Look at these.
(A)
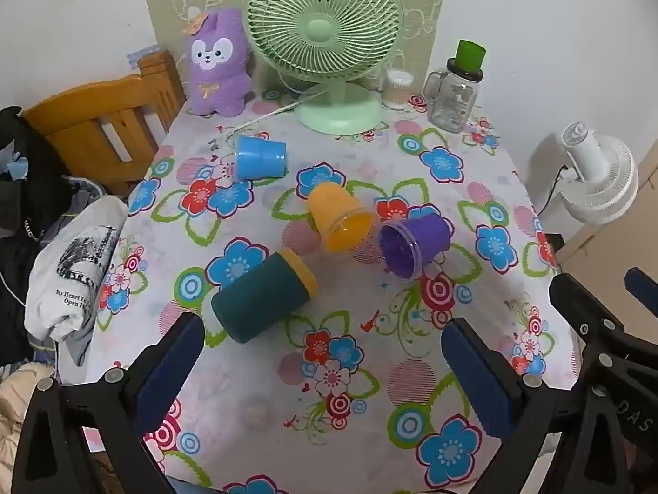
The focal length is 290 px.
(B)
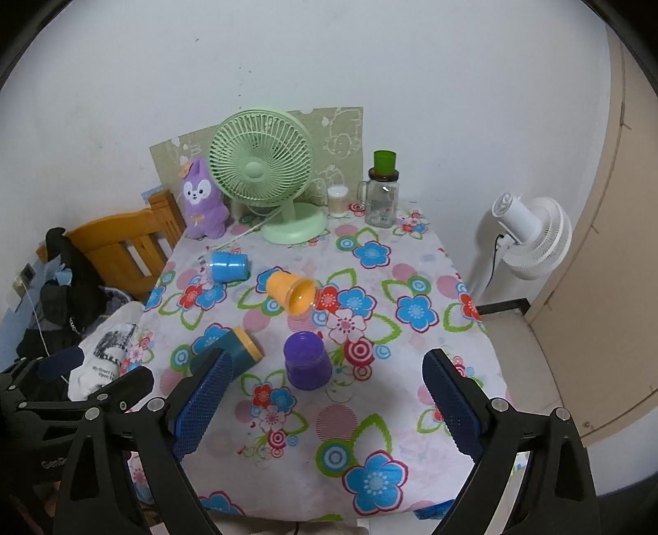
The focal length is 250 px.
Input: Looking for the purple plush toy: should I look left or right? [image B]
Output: Left.
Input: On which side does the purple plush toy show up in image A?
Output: Left.
